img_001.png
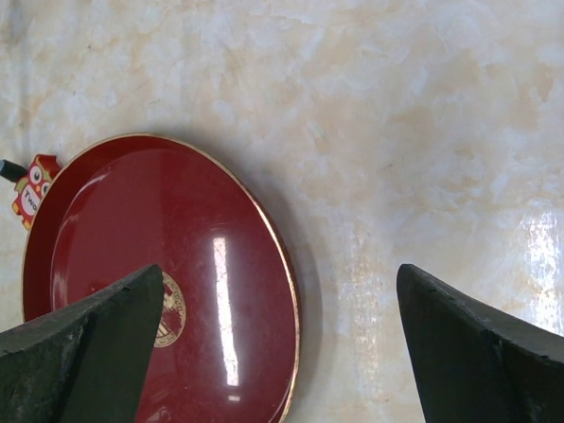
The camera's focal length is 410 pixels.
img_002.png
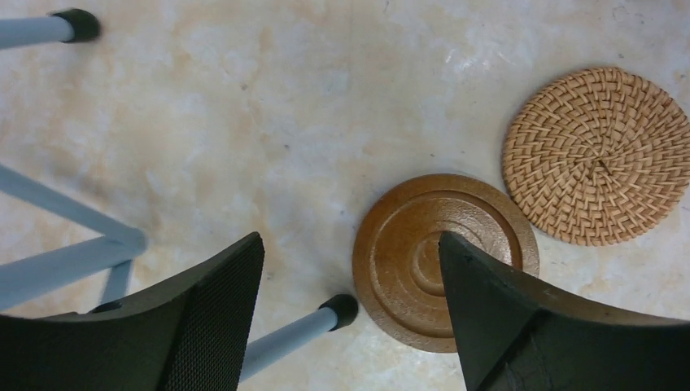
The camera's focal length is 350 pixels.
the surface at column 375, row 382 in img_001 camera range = 28.5 centimeters
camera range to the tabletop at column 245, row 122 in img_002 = 22.9 centimeters
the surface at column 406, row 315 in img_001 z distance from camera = 13.8 centimeters
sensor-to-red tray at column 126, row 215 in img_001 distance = 37.8 centimeters
